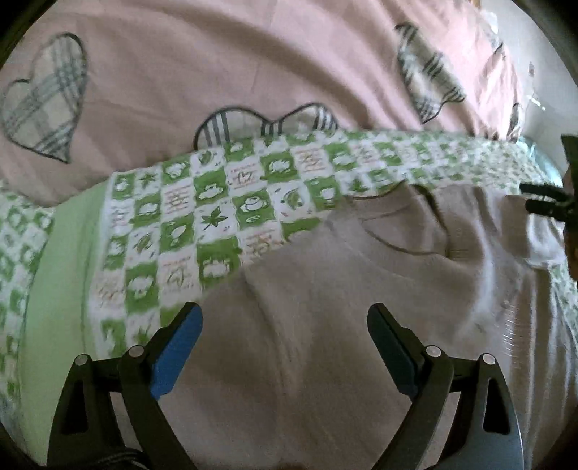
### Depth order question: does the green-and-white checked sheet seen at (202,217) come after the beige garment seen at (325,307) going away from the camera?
yep

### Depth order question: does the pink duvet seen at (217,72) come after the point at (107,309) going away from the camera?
yep

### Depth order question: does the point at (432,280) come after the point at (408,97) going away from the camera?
nope

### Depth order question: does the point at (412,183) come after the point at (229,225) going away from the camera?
yep

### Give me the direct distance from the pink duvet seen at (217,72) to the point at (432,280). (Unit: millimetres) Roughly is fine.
314 millimeters

